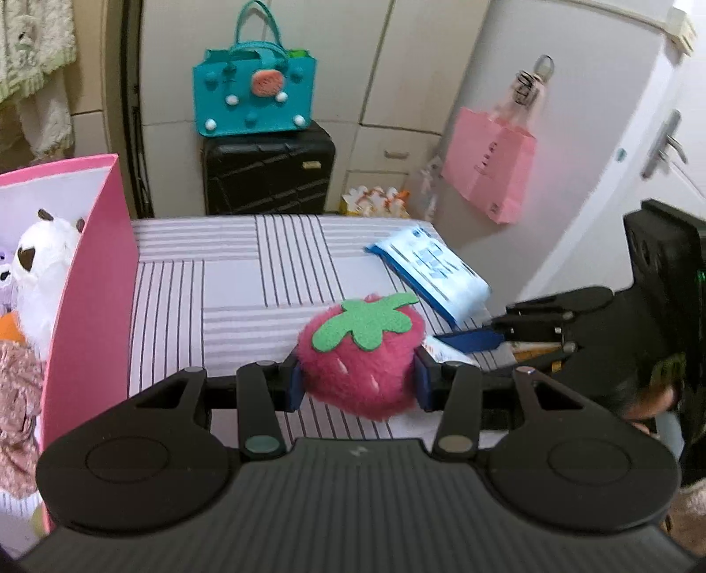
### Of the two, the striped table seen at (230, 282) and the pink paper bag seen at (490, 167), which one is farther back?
The pink paper bag.

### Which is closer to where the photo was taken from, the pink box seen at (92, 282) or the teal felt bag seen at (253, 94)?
The pink box.

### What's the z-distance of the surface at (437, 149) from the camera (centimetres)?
115.0 centimetres.

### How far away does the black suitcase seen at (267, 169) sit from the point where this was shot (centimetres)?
76.1 centimetres.

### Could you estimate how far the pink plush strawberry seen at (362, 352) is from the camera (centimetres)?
11.7 centimetres.

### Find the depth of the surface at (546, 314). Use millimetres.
191 millimetres.

